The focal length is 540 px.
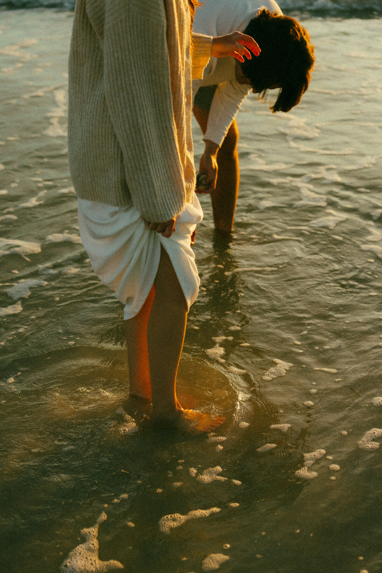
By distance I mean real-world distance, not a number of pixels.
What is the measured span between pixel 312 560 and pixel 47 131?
191 inches

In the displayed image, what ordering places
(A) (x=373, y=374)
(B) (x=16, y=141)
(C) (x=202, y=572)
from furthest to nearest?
(B) (x=16, y=141) → (A) (x=373, y=374) → (C) (x=202, y=572)

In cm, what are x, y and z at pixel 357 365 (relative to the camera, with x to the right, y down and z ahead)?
(77, 37, 249)

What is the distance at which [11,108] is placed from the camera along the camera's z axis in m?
5.97

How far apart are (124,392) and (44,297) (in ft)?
3.22

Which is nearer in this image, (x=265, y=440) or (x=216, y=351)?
(x=265, y=440)

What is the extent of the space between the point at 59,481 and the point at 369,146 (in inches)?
160

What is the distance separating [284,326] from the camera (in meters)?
2.81

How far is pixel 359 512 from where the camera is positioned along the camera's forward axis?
1.80 metres

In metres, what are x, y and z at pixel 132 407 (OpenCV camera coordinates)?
(-0.24, 0.50, 2.22)

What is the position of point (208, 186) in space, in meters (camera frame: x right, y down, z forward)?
(0.10, -0.57, 3.06)

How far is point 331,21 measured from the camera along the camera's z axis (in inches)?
404

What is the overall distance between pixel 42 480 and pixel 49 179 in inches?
120

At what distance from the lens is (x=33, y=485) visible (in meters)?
1.94

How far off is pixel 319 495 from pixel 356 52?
7551mm

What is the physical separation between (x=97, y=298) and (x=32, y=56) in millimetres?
6188

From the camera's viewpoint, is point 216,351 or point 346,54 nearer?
point 216,351

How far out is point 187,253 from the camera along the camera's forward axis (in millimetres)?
1947

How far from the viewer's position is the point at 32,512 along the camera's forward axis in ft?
6.02

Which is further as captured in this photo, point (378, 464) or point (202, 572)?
point (378, 464)

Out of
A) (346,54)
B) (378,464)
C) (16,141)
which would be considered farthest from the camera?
(346,54)

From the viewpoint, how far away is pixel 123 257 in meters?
1.92

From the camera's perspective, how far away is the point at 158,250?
6.16 feet
